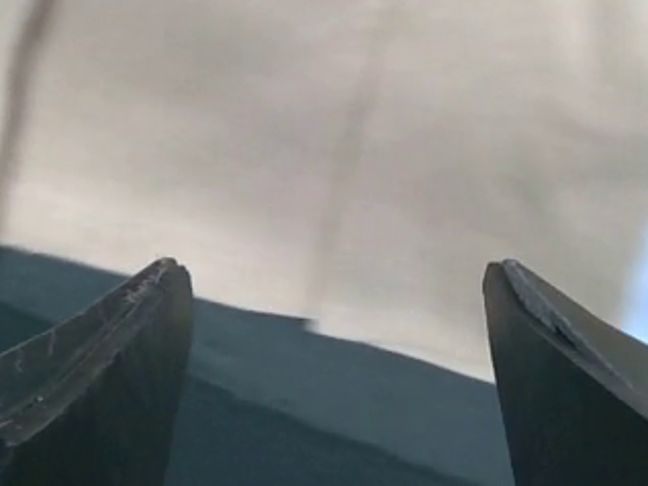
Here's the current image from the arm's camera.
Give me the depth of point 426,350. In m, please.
0.238 m
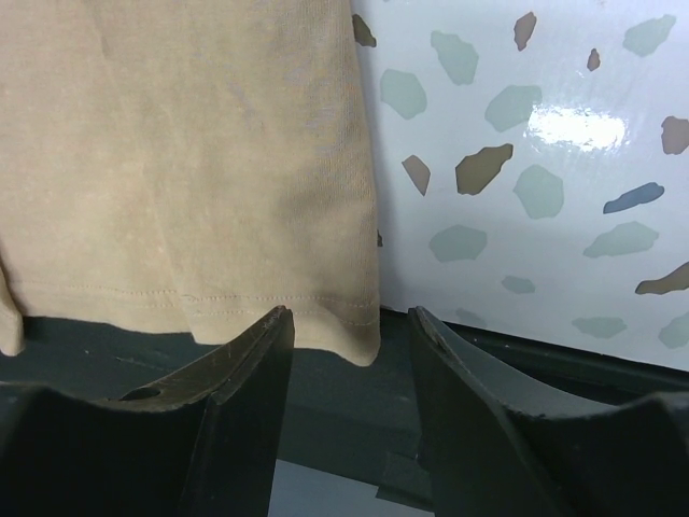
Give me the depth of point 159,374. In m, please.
0.215 m
